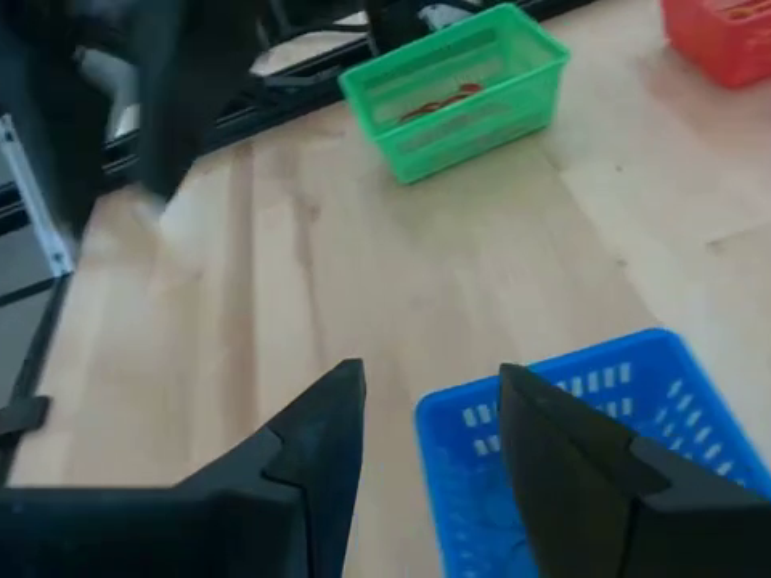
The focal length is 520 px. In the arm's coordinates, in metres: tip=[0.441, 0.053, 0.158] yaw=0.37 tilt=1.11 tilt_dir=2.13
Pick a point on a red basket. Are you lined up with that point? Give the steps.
Red basket: at (749, 39)
Where the gripper would land if lowered vertically: (541, 564)
Gap right in the picture ≈ 0.193 m
Gap up in the picture ≈ 0.284 m
Picture right, in the arm's axes = (cos(yaw), sin(yaw)) = (cos(0.37), sin(0.37)) = (0.932, 0.362)
Picture up, in the arm's axes = (-sin(yaw), cos(yaw)) = (-0.362, 0.932)
Move = gap right × picture right + gap up × picture up = 0.193 × (0.932, 0.362) + 0.284 × (-0.362, 0.932) = (0.077, 0.335) m
Goal = tip + move = (0.441, 0.053) + (0.077, 0.335) = (0.518, 0.388) m
Distance to move = √(0.077² + 0.335²) = 0.344 m
Lined up (within 0.02 m)? 0.344 ≥ 0.02, so no
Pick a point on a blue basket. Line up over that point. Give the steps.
Blue basket: at (635, 376)
Where the gripper would land if lowered vertically: (541, 564)
Gap right in the picture ≈ 0.057 m
Gap up in the picture ≈ 0.062 m
Picture right, in the arm's axes = (cos(yaw), sin(yaw)) = (cos(0.37), sin(0.37)) = (0.932, 0.362)
Picture up, in the arm's axes = (-sin(yaw), cos(yaw)) = (-0.362, 0.932)
Move = gap right × picture right + gap up × picture up = 0.057 × (0.932, 0.362) + 0.062 × (-0.362, 0.932) = (0.031, 0.078) m
Goal = tip + move = (0.441, 0.053) + (0.031, 0.078) = (0.472, 0.131) m
Distance to move = √(0.031² + 0.078²) = 0.084 m
Lined up to begin with (within 0.02 m)? 0.084 ≥ 0.02, so no
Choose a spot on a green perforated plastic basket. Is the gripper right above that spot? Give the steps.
Green perforated plastic basket: at (485, 69)
Where the gripper would land if lowered vertically: (541, 564)
Gap right in the picture ≈ 0.030 m (as if seen from straight overhead; perspective puts the point's pixel left of the landing spot)
Gap up in the picture ≈ 0.381 m
Picture right, in the arm's axes = (cos(yaw), sin(yaw)) = (cos(0.37), sin(0.37)) = (0.932, 0.362)
Picture up, in the arm's axes = (-sin(yaw), cos(yaw)) = (-0.362, 0.932)
Move = gap right × picture right + gap up × picture up = 0.030 × (0.932, 0.362) + 0.381 × (-0.362, 0.932) = (-0.110, 0.366) m
Goal = tip + move = (0.441, 0.053) + (-0.110, 0.366) = (0.331, 0.419) m
Distance to move = √((-0.110)² + 0.366²) = 0.382 m
Lined up (within 0.02 m)? 0.382 ≥ 0.02, so no
